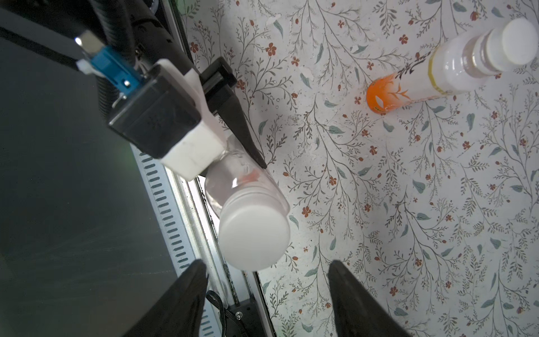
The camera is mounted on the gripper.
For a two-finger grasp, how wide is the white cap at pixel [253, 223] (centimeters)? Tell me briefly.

The span of the white cap at pixel [253, 223] from edge to edge is 3.7 centimetres.

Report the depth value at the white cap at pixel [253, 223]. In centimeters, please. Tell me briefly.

The white cap at pixel [253, 223] is at a depth of 9.7 centimetres.

